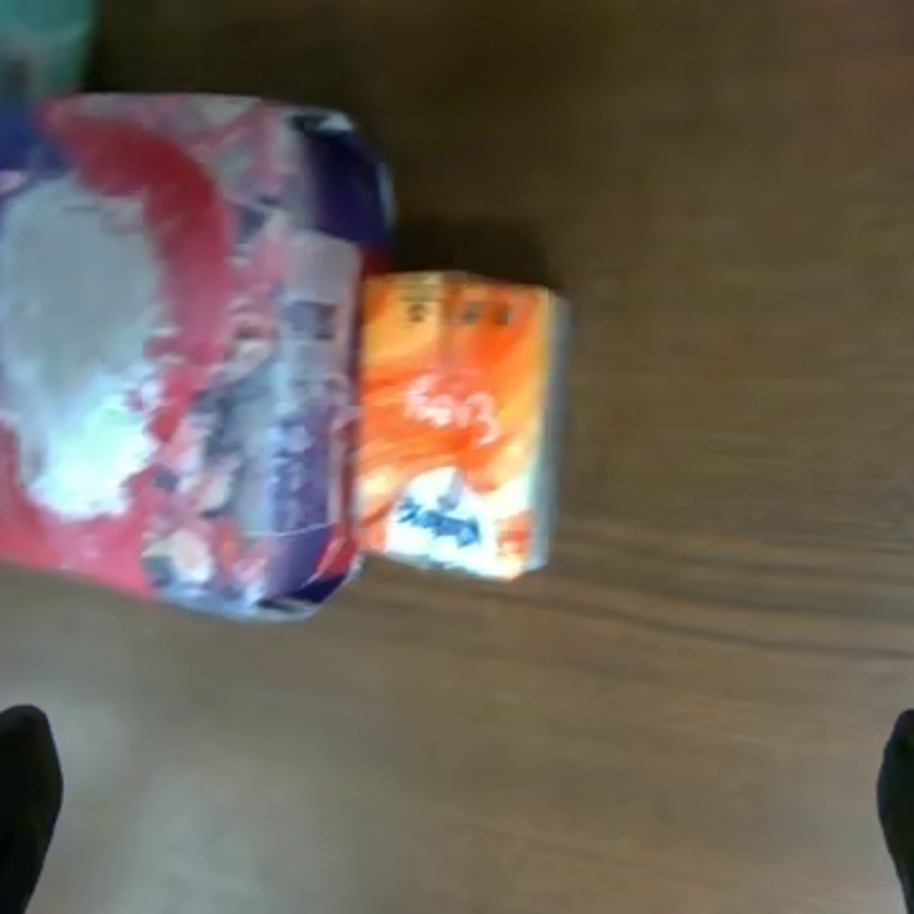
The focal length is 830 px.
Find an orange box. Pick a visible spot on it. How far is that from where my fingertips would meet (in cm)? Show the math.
Where the fingertips would meet: at (458, 756), depth ≈ 9.5 cm
Orange box: at (463, 331), depth ≈ 21.4 cm
Forward = object depth − fingertip depth = 21.4 − 9.5 = 11.9 cm
Right of the fingertips ≈ 0.1 cm
Down from the fingertips ≈ -6.7 cm
Total distance = √(forward² + right² + down²) = √(11.9² + 0.1² + (-6.7)²) = 13.7 cm
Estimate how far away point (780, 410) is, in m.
0.212
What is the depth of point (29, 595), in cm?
32.6
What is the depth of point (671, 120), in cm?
21.5
